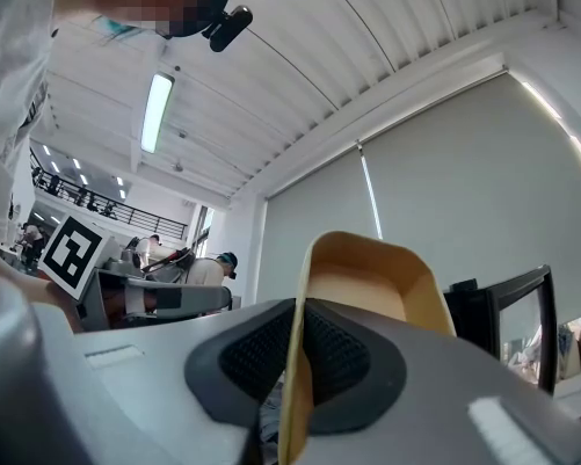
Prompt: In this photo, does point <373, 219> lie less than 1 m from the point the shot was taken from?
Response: No

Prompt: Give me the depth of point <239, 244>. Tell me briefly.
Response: From the lens, point <239, 244> is about 2.77 m away.

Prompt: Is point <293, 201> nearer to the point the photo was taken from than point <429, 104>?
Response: No

